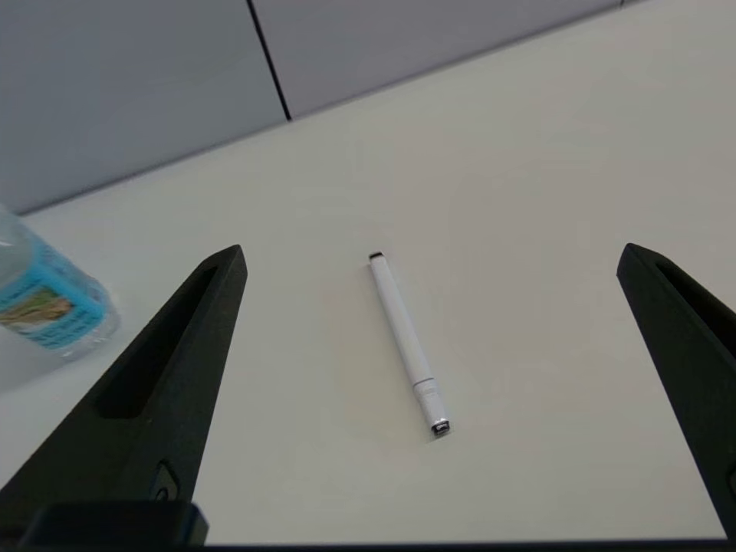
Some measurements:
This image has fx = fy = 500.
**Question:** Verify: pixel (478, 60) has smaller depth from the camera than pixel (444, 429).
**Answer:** no

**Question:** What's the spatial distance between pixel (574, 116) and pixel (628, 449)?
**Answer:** 31.8 centimetres

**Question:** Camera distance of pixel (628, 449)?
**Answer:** 32.2 centimetres

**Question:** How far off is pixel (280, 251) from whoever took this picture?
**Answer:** 44.3 centimetres

